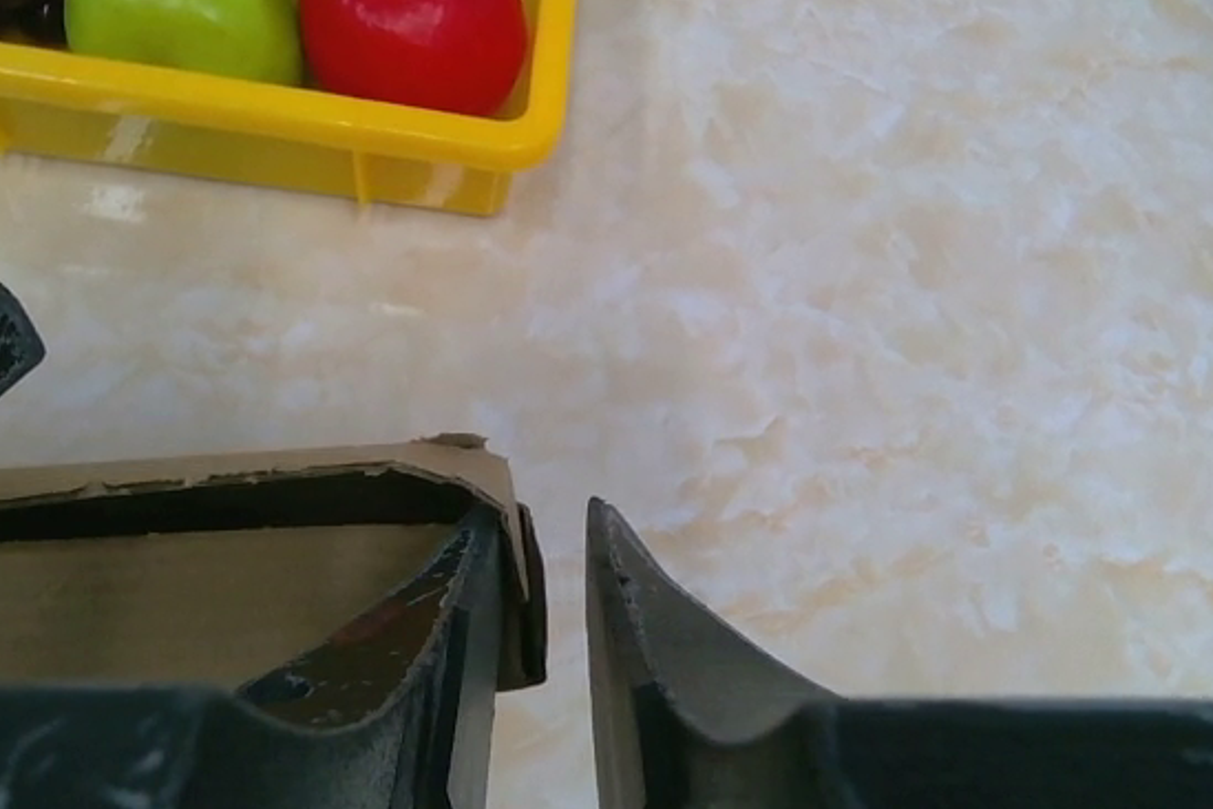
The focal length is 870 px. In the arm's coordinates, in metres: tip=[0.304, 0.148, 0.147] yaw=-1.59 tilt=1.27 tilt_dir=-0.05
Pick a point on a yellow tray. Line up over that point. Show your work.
Yellow tray: pixel (3, 98)
Going straight down, the gripper lands at: (502, 634)
Gap right in the picture: about -0.163 m
Gap up in the picture: about 0.153 m
Picture right, in the arm's axes = (cos(yaw), sin(yaw)) = (cos(-1.59), sin(-1.59)) = (-0.019, -1.000)
Picture up, in the arm's axes = (-sin(yaw), cos(yaw)) = (1.000, -0.019)
Move = gap right * picture right + gap up * picture up = -0.163 * (-0.019, -1.000) + 0.153 * (1.000, -0.019) = (0.156, 0.160) m
New position = tip + move = (0.304, 0.148) + (0.156, 0.160) = (0.460, 0.308) m
Length of the move = sqrt(0.156^2 + 0.160^2) = 0.223 m
Lined up already (within 0.02 m)? 0.223 >= 0.02, so no
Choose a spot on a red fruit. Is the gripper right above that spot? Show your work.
Red fruit: pixel (412, 1)
Going straight down, the gripper lands at: (502, 634)
Gap right in the picture: about -0.037 m
Gap up in the picture: about 0.181 m
Picture right, in the arm's axes = (cos(yaw), sin(yaw)) = (cos(-1.59), sin(-1.59)) = (-0.019, -1.000)
Picture up, in the arm's axes = (-sin(yaw), cos(yaw)) = (1.000, -0.019)
Move = gap right * picture right + gap up * picture up = -0.037 * (-0.019, -1.000) + 0.181 * (1.000, -0.019) = (0.182, 0.034) m
New position = tip + move = (0.304, 0.148) + (0.182, 0.034) = (0.486, 0.182) m
Length of the move = sqrt(0.182^2 + 0.034^2) = 0.185 m
Lined up (within 0.02 m)? 0.185 >= 0.02, so no
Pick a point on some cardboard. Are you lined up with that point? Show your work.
Cardboard: pixel (199, 569)
Going straight down, the gripper lands at: (502, 634)
Gap right in the picture: about -0.054 m
Gap up in the picture: about -0.011 m (measured in the arm's xy plane; from this camera angle, the point appears above the landing spot)
Picture right, in the arm's axes = (cos(yaw), sin(yaw)) = (cos(-1.59), sin(-1.59)) = (-0.019, -1.000)
Picture up, in the arm's axes = (-sin(yaw), cos(yaw)) = (1.000, -0.019)
Move = gap right * picture right + gap up * picture up = -0.054 * (-0.019, -1.000) + (-0.011) * (1.000, -0.019) = (-0.010, 0.054) m
New position = tip + move = (0.304, 0.148) + (-0.010, 0.054) = (0.294, 0.202) m
Length of the move = sqrt((-0.010)^2 + 0.054^2) = 0.055 m
Lined up (within 0.02 m)? 0.055 >= 0.02, so no
